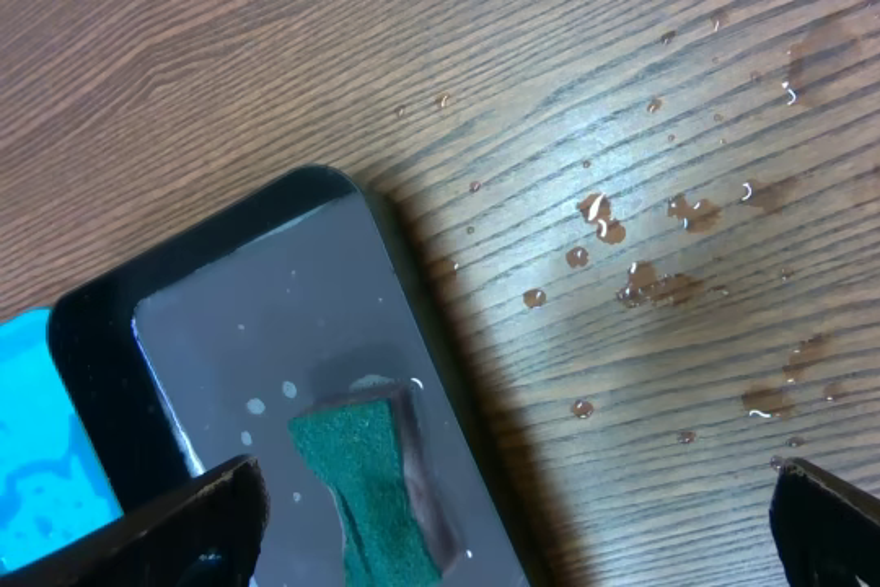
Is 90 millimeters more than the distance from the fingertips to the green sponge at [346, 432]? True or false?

False

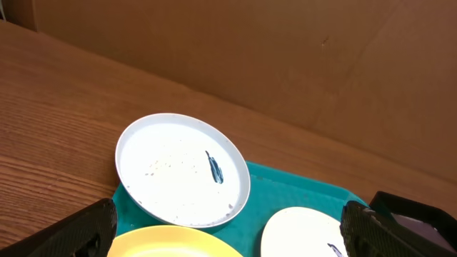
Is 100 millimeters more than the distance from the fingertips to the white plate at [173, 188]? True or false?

False

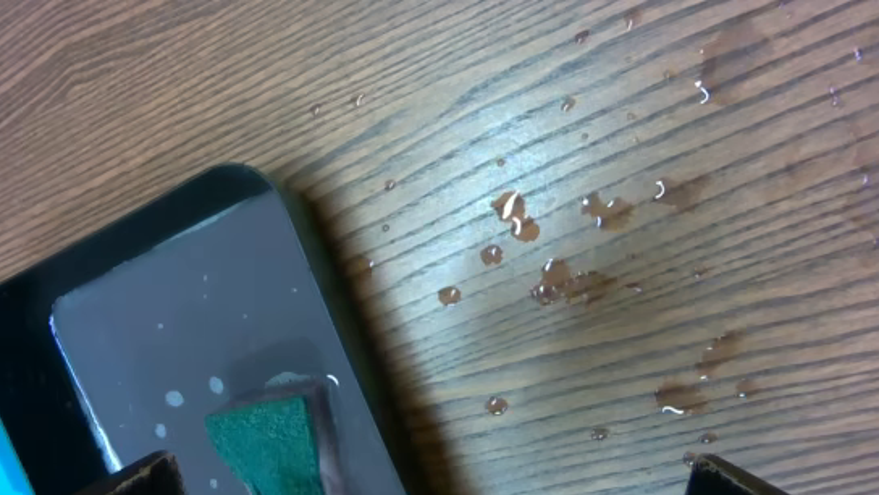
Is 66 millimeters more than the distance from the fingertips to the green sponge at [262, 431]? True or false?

False

